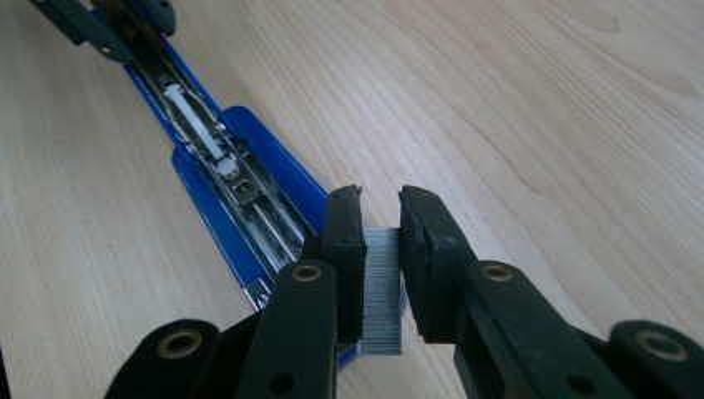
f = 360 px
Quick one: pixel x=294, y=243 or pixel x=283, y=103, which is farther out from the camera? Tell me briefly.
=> Looks like pixel x=283, y=103.
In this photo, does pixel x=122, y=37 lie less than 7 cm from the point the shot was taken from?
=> Nope.
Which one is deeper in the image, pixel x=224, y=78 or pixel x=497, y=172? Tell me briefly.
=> Looks like pixel x=224, y=78.
